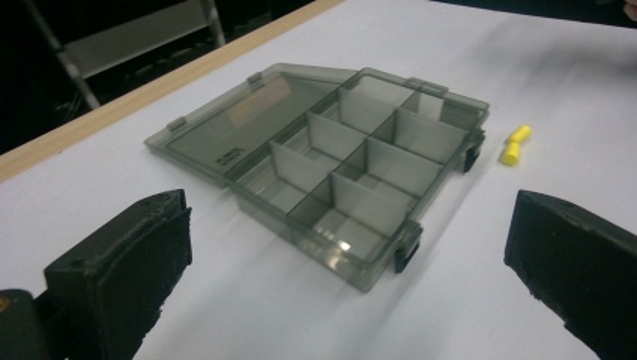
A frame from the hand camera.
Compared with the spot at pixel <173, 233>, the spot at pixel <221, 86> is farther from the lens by 14 in.
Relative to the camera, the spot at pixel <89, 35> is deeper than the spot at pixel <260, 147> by 45 in.
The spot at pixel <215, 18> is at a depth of 70 in.
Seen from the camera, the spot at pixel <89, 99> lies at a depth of 56 in.
